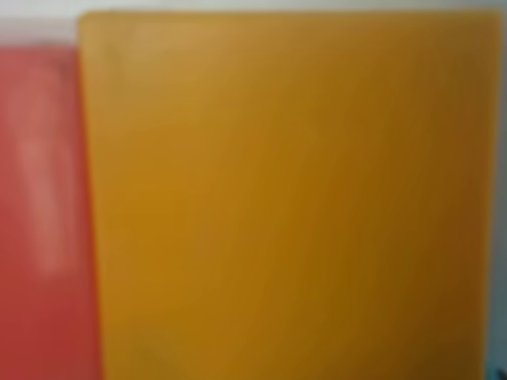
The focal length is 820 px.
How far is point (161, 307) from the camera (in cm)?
8.4
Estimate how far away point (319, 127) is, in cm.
7.9
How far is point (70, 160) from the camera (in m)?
0.082
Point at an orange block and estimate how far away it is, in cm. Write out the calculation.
Pixel: (292, 161)
Edges: (93, 204), (490, 204)
Size in pixels = 490 - 93 = 397 px
Physical size ≈ 3.9 cm
Depth = focal length * physical size / size in pixels = 820 * 3.9 / 397 = 8.1 cm
